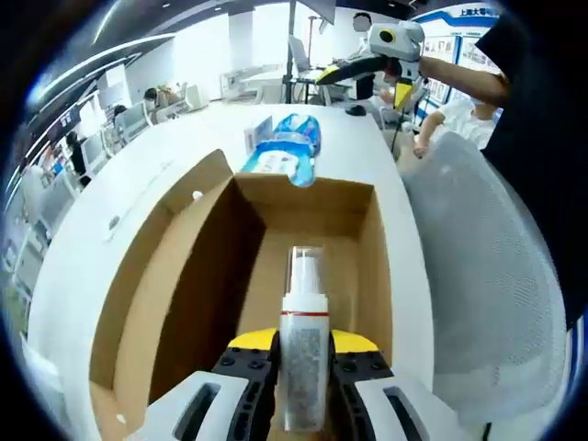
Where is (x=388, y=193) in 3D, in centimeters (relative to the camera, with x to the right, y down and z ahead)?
(15.3, -8.7, 32.4)

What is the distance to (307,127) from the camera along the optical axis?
1.216 ft

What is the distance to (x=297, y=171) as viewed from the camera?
29.7cm

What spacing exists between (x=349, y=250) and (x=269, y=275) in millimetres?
106

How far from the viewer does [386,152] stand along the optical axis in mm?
422

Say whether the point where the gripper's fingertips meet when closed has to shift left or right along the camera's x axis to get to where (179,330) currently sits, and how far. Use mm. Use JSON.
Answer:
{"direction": "left", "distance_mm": 94}

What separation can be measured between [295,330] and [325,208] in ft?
0.50

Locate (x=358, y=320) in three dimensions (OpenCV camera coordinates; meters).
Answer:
(0.058, 0.083, 0.187)

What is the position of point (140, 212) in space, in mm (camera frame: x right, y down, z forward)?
(-338, -58, 292)

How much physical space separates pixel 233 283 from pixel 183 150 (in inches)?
18.32

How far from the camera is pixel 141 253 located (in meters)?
0.20

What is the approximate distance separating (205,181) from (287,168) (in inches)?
5.31

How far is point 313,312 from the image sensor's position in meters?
0.10

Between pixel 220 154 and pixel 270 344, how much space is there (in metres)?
0.20

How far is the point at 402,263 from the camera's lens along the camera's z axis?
0.24 meters

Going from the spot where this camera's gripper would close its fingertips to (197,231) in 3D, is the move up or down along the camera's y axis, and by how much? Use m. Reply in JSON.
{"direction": "up", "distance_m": 0.058}

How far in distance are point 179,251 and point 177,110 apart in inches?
131.98

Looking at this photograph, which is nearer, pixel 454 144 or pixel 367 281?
pixel 367 281

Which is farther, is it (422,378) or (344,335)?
(422,378)

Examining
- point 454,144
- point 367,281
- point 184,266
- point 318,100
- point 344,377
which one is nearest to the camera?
point 344,377

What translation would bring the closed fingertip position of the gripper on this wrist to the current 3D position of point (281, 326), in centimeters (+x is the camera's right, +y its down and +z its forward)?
(-1.0, -0.3, -2.4)

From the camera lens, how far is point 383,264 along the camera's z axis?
0.14 m

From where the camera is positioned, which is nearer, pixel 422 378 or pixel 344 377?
pixel 344 377

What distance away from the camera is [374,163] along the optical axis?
382 millimetres

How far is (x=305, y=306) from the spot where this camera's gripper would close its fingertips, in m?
0.03

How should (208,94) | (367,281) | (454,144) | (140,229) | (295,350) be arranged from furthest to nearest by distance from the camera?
1. (208,94)
2. (454,144)
3. (140,229)
4. (367,281)
5. (295,350)

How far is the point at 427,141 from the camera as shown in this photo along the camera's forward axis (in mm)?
816
